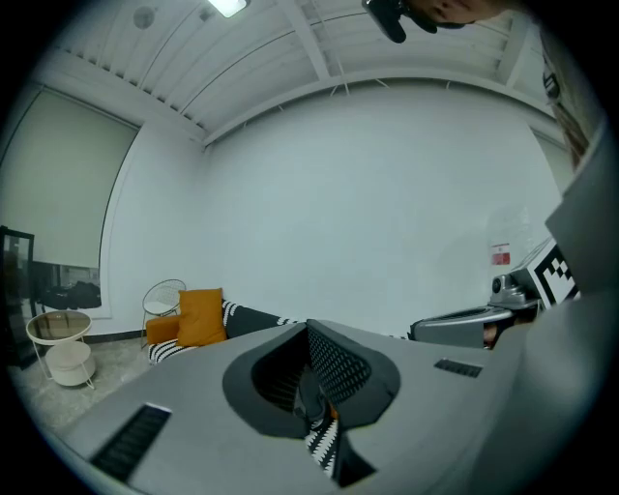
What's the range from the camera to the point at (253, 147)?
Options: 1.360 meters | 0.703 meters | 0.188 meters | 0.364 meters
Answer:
1.360 meters
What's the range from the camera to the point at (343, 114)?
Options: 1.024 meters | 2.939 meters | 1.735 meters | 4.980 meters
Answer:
1.024 meters
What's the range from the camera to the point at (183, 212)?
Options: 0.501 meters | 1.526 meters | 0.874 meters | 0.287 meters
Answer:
1.526 meters
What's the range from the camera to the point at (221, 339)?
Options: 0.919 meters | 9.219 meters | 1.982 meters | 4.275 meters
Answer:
0.919 meters
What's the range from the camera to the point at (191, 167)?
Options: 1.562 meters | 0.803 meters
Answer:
1.562 meters
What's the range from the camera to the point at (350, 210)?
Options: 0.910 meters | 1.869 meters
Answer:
0.910 meters
